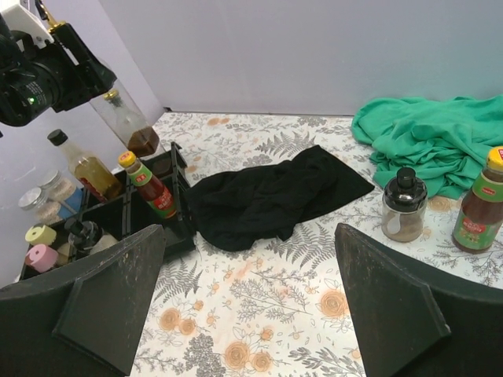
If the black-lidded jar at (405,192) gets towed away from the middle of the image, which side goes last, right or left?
Left

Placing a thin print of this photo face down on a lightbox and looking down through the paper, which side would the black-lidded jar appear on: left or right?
Left

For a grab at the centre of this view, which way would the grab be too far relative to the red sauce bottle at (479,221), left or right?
Left

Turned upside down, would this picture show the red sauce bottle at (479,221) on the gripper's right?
No

